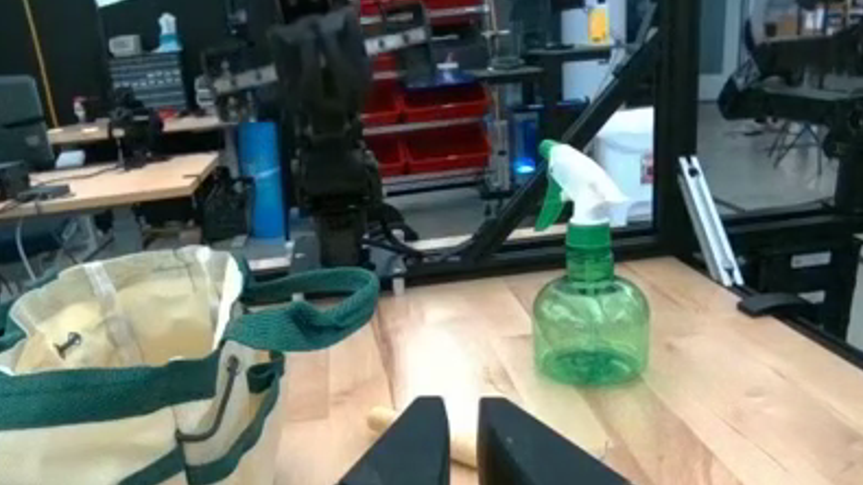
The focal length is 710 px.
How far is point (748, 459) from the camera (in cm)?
41.2
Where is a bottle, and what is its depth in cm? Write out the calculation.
Location: (593, 304)
Edges: (590, 160), (590, 385)
Size in the image = 385 - 160 = 225 px
Actual size ≈ 16.1 cm
Depth = focal length * actual size / size in the image = 710 * 16.1 / 225 = 50.8 cm
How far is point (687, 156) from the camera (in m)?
0.738
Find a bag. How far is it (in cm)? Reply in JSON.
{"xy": [129, 372], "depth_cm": 25.8}
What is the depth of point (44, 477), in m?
0.255
